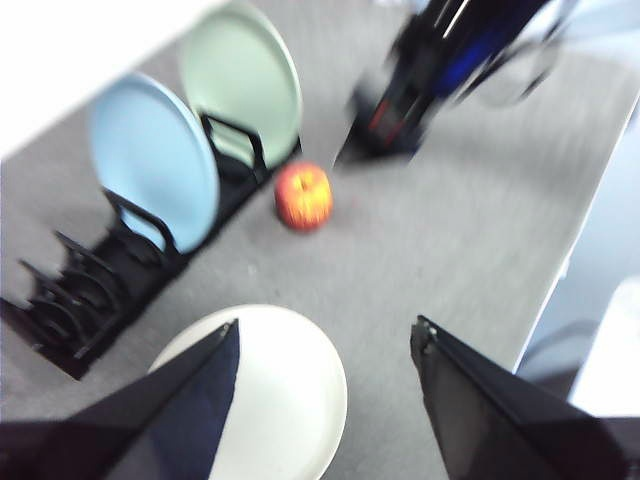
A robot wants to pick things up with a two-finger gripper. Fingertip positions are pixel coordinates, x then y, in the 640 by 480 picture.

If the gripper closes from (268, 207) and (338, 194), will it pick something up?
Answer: Yes

